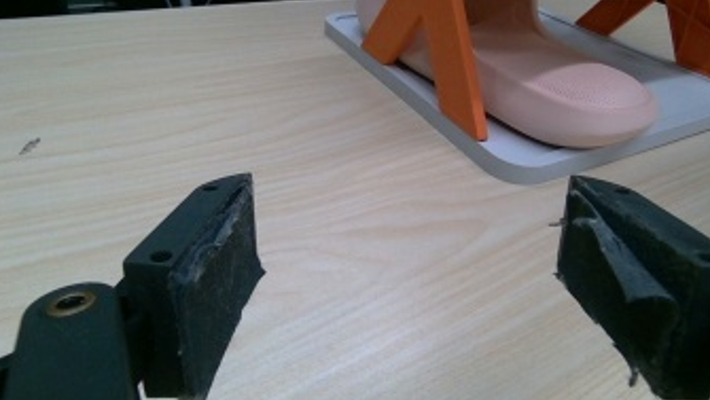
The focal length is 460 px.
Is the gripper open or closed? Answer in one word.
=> Open
Length of the straight line joining the grey base tray at pixel column 522, row 159 and the surface at column 149, row 43, in centimetres?
=> around 29.9 cm
What's the distance from my viewpoint to the grey base tray at pixel column 522, row 159, in centimetres?
=> around 24.3 cm
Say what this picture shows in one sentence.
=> A dark two-jawed gripper is held over a light wooden surface, with a pink object and orange supports on a grey base in the background.
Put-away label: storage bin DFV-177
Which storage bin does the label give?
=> Bin DFV-177
Measure how far the surface at column 706, row 193 and the surface at column 588, row 144 are from each other. In centimetres, please.
=> around 7.3 cm
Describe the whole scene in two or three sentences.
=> Two dark gripper jaws with worn, peeling pads reach over a pale wood-grain surface. Beyond them, near the top right, a smooth pink object rests on a flat grey base with rounded corners. Orange angled supports stand on the same base.
